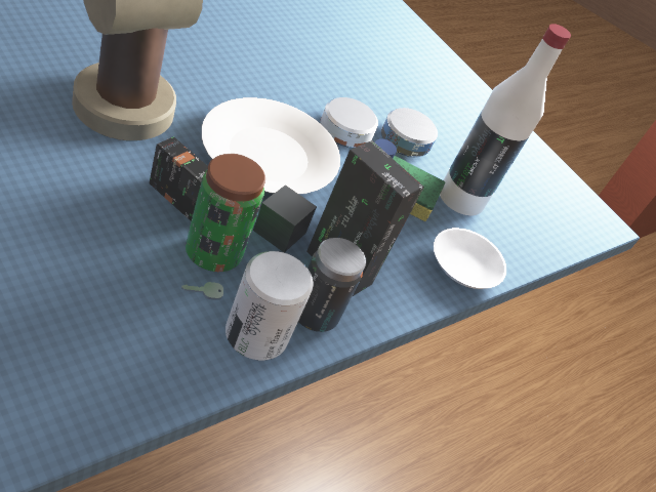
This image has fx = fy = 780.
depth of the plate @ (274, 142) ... 114 cm
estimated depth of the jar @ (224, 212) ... 87 cm
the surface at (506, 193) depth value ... 124 cm
